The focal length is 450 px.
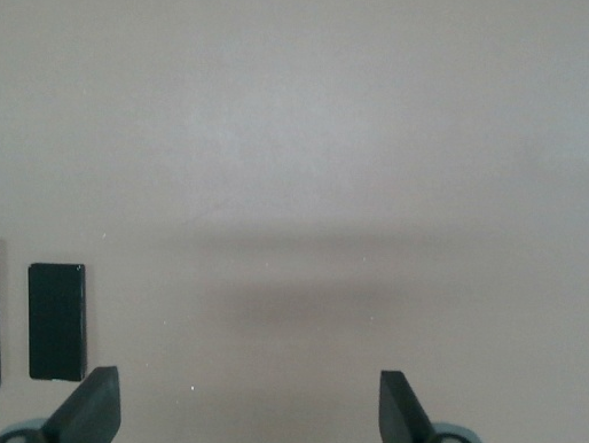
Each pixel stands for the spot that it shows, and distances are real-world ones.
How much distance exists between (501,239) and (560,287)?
0.103 metres

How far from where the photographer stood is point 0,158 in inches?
22.01

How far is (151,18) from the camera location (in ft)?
1.786

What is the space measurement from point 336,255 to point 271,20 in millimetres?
307

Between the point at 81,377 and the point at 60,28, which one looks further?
the point at 81,377

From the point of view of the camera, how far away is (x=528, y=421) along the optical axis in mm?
603

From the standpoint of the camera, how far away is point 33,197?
22.25 inches

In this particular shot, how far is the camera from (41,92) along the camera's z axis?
55.1cm

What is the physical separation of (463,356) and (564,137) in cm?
31.1

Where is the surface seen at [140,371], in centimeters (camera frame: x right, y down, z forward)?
(-20.7, 20.1, 59.0)

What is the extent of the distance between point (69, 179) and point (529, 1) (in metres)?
0.623

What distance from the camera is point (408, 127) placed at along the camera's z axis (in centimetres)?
56.3

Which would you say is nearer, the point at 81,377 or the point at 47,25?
the point at 47,25

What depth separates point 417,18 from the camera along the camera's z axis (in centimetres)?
55.0

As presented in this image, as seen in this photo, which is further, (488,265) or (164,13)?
(488,265)

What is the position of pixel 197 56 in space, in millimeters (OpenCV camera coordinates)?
(-122, -206, 550)

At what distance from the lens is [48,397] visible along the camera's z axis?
23.28 inches

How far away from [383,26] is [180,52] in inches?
10.04

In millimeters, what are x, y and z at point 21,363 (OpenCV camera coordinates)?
(-370, 191, 586)

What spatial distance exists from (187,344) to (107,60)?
0.381 meters

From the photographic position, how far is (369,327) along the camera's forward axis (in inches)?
23.16
